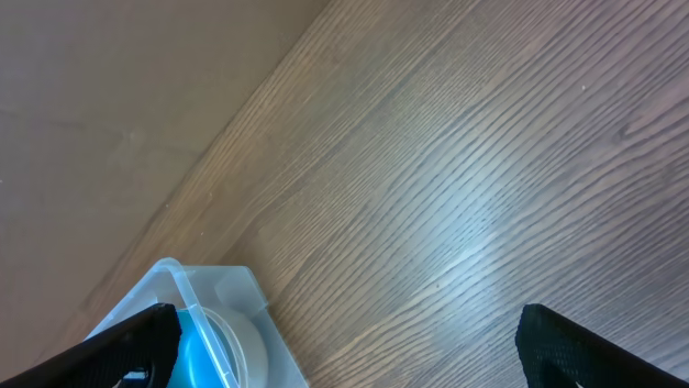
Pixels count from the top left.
Tell me: pixel [225, 112] or pixel [576, 52], which is nearer the camera? Answer in a sentence.
That would be pixel [576, 52].
Quick one: depth of pixel [647, 78] (centimeters)? Answer in a sentence.
I'd estimate 32.9 centimeters.
Please tell me the depth of pixel [495, 232] as seen from the camera. (in centimeters) Answer in a sentence.
It's about 37.9 centimeters away.
Could you check if pixel [159, 210] is closer to the camera than 100 centimeters? (yes/no)
Yes
Work out how far pixel [393, 23] is from the camera's viewpoint. (in centimeters) Answer in a sentence.
It's about 44.9 centimeters away.
Looking at this photo, what's the depth of pixel [558, 219] (centimeters)? Tell me briefly.
Around 35.3 centimeters.
How far is it from pixel [159, 210] over to pixel [558, 219] (centimeters)? Tell me briefly.
About 60.7 centimeters apart.
